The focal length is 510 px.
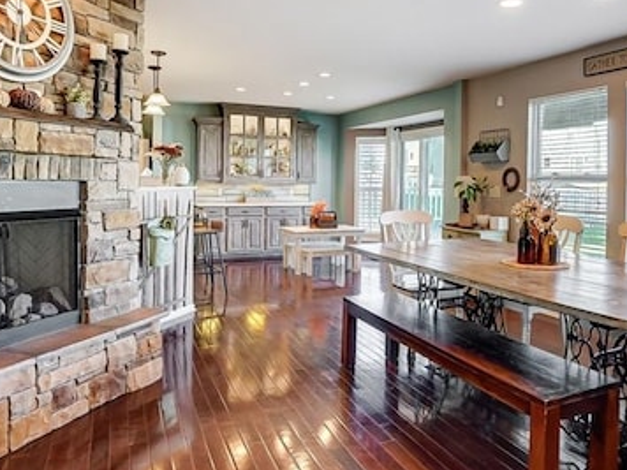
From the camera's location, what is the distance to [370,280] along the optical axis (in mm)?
6525

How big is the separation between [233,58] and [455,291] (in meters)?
3.40

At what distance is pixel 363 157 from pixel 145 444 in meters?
7.31

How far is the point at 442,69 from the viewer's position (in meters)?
5.40

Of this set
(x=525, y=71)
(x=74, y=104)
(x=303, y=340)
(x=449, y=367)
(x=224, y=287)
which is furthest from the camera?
(x=224, y=287)

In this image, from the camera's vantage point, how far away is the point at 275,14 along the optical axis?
3.83 m

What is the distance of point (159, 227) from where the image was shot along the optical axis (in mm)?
3942

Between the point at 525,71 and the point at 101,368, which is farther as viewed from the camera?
the point at 525,71

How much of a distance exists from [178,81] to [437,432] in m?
5.64

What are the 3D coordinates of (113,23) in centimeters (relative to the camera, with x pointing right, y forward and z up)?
(-127, 329, 137)

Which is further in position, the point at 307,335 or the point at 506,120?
the point at 506,120

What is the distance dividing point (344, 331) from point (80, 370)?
1.58 metres

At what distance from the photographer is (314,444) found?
2.56 meters

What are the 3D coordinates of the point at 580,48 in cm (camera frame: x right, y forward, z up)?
(247, 429, 173)

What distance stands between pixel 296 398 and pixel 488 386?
1.25 m

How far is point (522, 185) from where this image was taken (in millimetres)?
5136

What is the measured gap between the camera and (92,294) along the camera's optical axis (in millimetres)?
3205

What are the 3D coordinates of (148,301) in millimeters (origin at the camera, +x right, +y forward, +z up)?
(-1287, 4286, -512)

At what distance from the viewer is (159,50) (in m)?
5.10

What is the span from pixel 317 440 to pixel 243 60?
163 inches

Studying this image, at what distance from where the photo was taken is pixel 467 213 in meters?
5.75

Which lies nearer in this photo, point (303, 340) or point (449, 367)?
point (449, 367)

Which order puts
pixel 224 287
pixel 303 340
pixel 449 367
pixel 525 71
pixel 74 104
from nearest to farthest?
1. pixel 449 367
2. pixel 74 104
3. pixel 303 340
4. pixel 525 71
5. pixel 224 287
